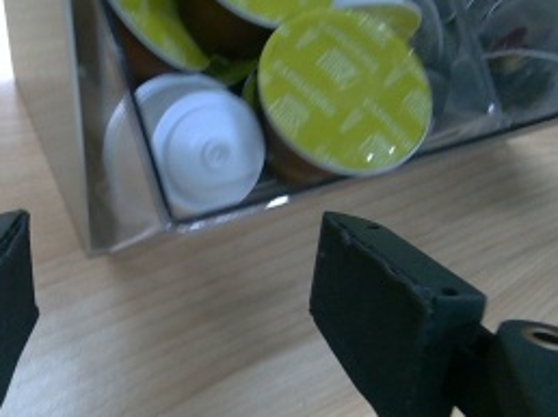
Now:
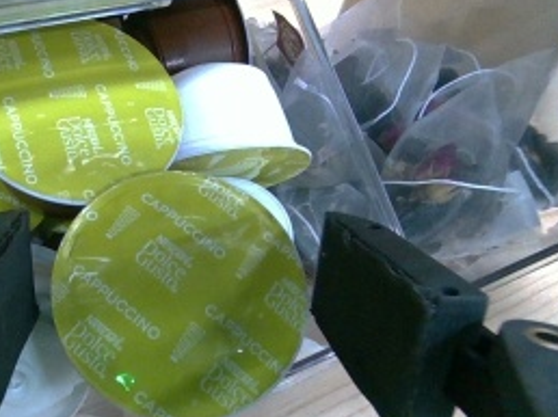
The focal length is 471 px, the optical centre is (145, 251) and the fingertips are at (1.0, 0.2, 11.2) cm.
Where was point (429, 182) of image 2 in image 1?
[504, 54]
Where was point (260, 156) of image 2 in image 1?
[389, 13]
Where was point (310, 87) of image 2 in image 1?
out of view
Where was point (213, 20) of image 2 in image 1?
out of view
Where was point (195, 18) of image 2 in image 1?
out of view
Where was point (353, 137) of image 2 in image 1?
[460, 6]
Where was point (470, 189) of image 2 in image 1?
[537, 58]
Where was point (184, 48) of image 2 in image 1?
out of view
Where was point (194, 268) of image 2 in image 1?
[356, 75]
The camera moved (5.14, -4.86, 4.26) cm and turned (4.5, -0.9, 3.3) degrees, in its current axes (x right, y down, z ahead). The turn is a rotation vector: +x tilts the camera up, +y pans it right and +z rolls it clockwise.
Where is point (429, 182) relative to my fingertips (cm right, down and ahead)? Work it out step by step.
In image 1: (504, 54)
Lens distortion: small
With the camera's turn undone = (504, 54) rotated by (-4.5, 0.9, -3.3) degrees = (494, 74)
Shift in y = 74 - 182 = -108 px
Pixels from centre = 74 - 251 = -177 px
Depth = (focal length · move down - pixels from centre · move ahead) / shift = (471 · (-4.86) - (-177) · 4.26) / (-108) = (-2289.06 - (-754.02)) / (-108) = -1535.04 / (-108) = 14.2 cm
Right of the camera = (x - centre x) · depth / focal length = (429 - 145) · 14.2 / 471 = 8.6 cm
Down from the camera = (y - centre y) · depth / focal length = (182 - 251) · 14.2 / 471 = -2.1 cm
From the fingertips = (right, down, depth) - fingertips = (8.6, -2.1, 14.2) - (1.0, 0.2, 11.2) = (7.6, -2.3, 3.0) cm
Between the fingers? no
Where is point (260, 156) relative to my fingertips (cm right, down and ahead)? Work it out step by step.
In image 1: (389, 13)
Lens distortion: small
With the camera's turn undone = (389, 13) rotated by (-4.5, 0.9, -3.3) degrees = (377, 43)
Shift in x = 377 - 260 = 117 px
Pixels from centre = 377 - 145 = 232 px
Depth = (focal length · move right - pixels from centre · move ahead) / shift = (471 · 5.14 - 232 · 4.26) / 117 = (2420.94 - 988.32) / 117 = 1432.62 / 117 = 12.2 cm
Right of the camera = (x - centre x) · depth / focal length = (260 - 145) · 12.2 / 471 = 3.0 cm
Down from the camera = (y - centre y) · depth / focal length = (156 - 251) · 12.2 / 471 = -2.5 cm
From the fingertips = (right, down, depth) - fingertips = (3.0, -2.5, 12.2) - (1.0, 0.2, 11.2) = (2.0, -2.7, 1.0) cm
Between the fingers? no
